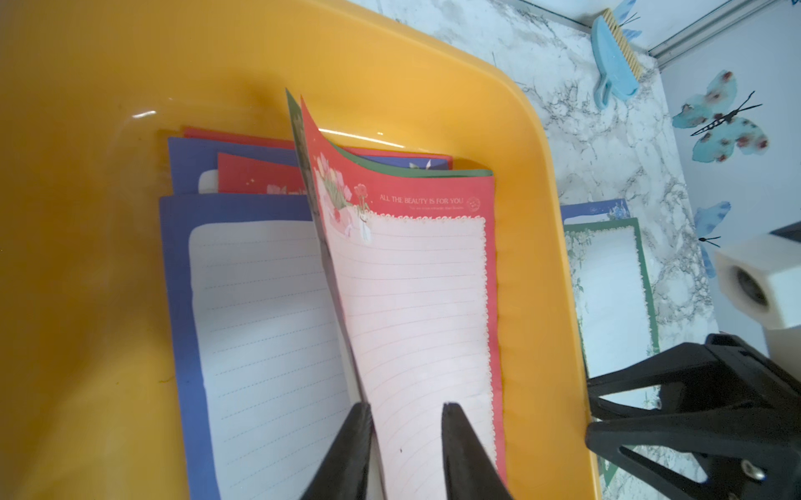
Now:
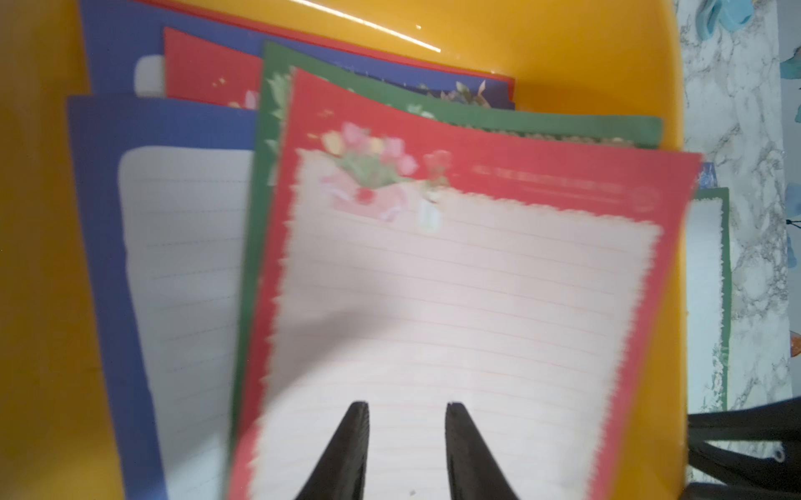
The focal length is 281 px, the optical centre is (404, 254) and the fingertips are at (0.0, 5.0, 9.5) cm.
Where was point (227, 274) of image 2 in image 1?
[256, 305]
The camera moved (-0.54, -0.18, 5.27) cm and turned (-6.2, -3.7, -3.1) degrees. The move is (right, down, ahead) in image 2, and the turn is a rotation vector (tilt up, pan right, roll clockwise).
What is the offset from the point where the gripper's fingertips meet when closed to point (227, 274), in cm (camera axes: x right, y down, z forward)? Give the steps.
Same point in image 1: (256, 305)
Lens distortion: small
Without the rotation = (256, 305) rotated by (6.2, 3.7, 3.1) degrees = (278, 266)
Disparity in x = 278 - 227 = 51 px
Pixels from centre = 278 - 404 = -126 px
Depth = (focal length * move right - pixels from centre * move ahead) / disparity = (281 * (-0.54) - (-126) * 5.27) / 51 = (-151.74 - (-664.02)) / 51 = 512.28 / 51 = 10.0 cm
Right of the camera = (x - centre x) * depth / focal length = (227 - 404) * 10.0 / 281 = -6.3 cm
Down from the camera = (y - centre y) * depth / focal length = (274 - 254) * 10.0 / 281 = 0.7 cm
Offset = (right, down, depth) - fingertips = (-6.3, 0.7, 10.0) - (0.0, 5.0, 9.5) = (-6.3, -4.3, 0.5) cm
Between the fingers? no
